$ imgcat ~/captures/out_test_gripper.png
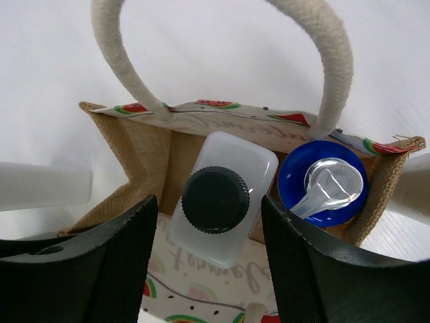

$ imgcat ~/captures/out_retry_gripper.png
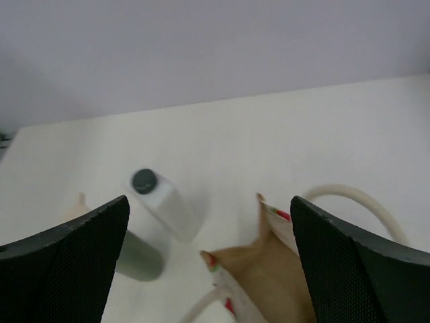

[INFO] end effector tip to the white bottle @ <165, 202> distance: 24.5cm
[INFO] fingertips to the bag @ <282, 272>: 32.5cm
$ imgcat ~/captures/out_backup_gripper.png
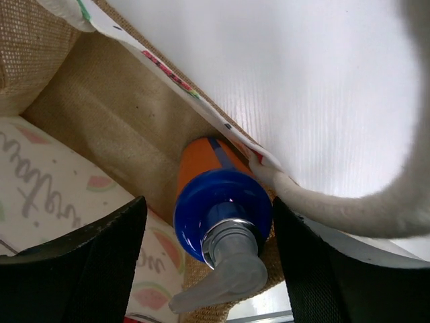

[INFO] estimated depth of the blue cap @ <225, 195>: 13.6cm
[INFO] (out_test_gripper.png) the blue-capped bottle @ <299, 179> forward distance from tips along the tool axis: 2.2cm
